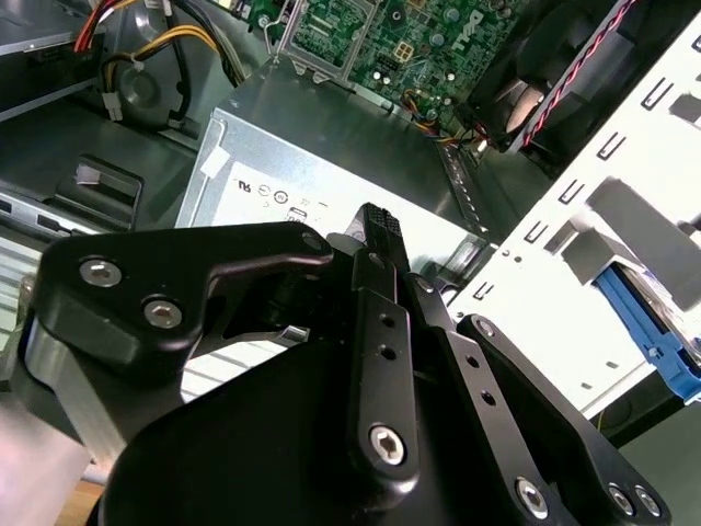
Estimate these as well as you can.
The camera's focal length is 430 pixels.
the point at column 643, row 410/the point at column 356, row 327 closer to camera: The point at column 356, row 327.
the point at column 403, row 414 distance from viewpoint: 7.1 centimeters.
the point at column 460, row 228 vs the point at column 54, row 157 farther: The point at column 54, row 157.
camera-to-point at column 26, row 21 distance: 24.1 centimeters.
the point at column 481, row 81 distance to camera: 24.9 centimeters.
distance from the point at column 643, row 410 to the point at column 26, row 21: 216.4 centimeters.
